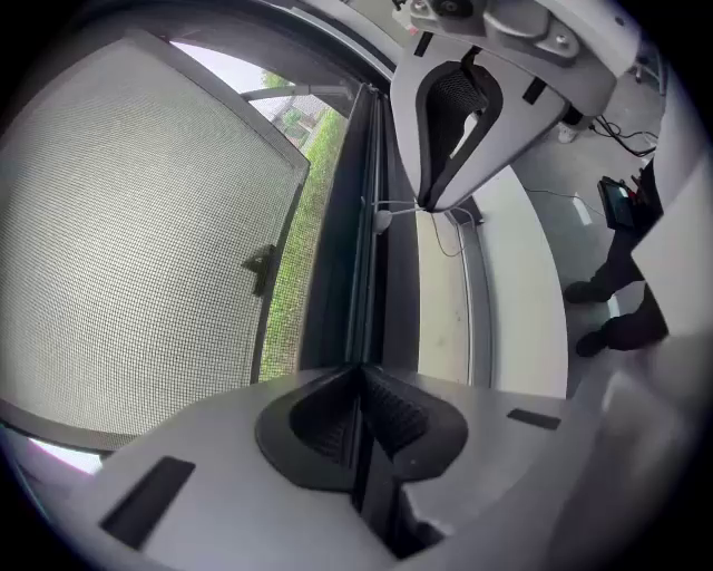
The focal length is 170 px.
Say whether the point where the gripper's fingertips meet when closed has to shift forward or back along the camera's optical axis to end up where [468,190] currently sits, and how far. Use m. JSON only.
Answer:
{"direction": "back", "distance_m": 0.032}

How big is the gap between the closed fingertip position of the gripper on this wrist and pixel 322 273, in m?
0.069

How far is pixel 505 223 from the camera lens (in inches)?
23.47

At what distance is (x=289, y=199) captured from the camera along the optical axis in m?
0.432

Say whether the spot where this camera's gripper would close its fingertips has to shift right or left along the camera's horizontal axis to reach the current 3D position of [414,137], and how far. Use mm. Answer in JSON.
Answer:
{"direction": "right", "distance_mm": 29}

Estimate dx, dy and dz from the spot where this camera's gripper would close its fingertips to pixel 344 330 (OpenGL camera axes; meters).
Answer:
(-0.015, 0.020, -0.008)

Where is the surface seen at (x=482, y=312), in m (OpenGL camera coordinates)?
(0.537, -0.119, -0.599)

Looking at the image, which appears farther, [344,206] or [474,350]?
[474,350]

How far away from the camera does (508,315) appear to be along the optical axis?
20.97 inches

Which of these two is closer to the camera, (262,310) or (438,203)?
(438,203)

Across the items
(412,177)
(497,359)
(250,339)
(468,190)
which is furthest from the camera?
(497,359)

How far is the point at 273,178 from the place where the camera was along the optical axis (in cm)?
42.1

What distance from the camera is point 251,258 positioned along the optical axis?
1.168ft

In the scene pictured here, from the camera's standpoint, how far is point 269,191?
0.410 meters

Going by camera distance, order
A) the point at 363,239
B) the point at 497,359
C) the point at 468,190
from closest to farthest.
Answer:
the point at 468,190
the point at 363,239
the point at 497,359

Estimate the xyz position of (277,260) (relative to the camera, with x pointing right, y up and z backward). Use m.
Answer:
(-0.182, 0.057, -0.378)

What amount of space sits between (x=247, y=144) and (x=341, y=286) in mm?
528

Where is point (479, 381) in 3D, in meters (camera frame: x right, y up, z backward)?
(0.497, -0.389, -0.523)

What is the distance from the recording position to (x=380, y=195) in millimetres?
151

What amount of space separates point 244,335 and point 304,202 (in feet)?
1.219

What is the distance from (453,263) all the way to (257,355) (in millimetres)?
812

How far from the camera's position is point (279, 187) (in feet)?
1.436

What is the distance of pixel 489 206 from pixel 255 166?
39.05 inches

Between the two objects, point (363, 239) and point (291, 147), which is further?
point (291, 147)

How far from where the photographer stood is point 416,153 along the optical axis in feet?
0.283

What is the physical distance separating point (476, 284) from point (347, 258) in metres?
0.736
